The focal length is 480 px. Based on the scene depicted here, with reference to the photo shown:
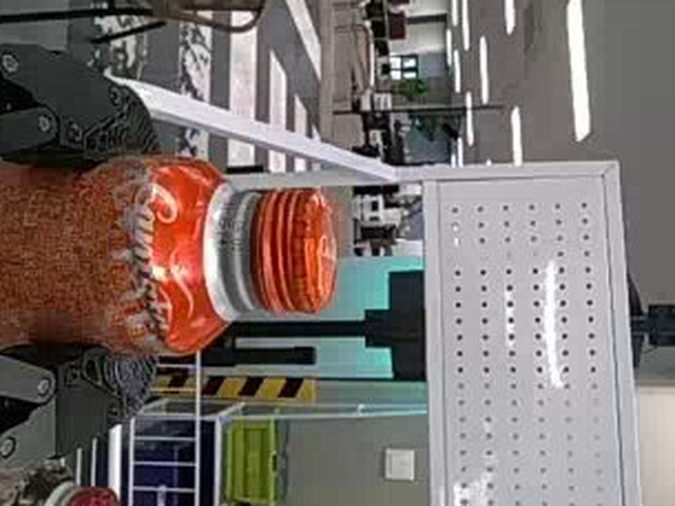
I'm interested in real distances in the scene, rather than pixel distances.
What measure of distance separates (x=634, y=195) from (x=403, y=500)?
242.4 cm

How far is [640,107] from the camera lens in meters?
3.121

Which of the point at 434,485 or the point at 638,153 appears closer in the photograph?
the point at 434,485

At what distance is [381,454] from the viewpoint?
2.067 meters

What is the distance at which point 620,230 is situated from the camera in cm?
46.7

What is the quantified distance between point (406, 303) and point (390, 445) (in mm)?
938

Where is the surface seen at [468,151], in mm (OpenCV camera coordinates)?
(2082, -1627, 7684)

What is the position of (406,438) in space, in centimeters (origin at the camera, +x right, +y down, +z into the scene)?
(29.4, 79.9, 205.6)

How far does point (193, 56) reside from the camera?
9.277 ft

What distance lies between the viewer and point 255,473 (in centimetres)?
181.5

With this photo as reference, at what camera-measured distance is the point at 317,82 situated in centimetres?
660.1

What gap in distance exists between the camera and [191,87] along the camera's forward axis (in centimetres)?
280.1

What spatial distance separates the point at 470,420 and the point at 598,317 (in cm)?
16.0

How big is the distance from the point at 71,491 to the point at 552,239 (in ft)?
1.741

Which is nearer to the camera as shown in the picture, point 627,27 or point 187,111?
point 187,111

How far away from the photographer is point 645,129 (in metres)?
3.046

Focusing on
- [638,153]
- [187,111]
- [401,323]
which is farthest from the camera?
[638,153]

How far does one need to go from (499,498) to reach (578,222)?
11.05 inches

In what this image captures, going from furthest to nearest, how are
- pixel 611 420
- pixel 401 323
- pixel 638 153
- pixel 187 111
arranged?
pixel 638 153 → pixel 401 323 → pixel 611 420 → pixel 187 111

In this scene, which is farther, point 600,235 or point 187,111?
point 600,235

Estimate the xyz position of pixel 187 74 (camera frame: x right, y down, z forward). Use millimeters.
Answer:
(-868, -1034, 2742)

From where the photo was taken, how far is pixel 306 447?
83.39 inches

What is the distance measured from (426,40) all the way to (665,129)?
6.915 m
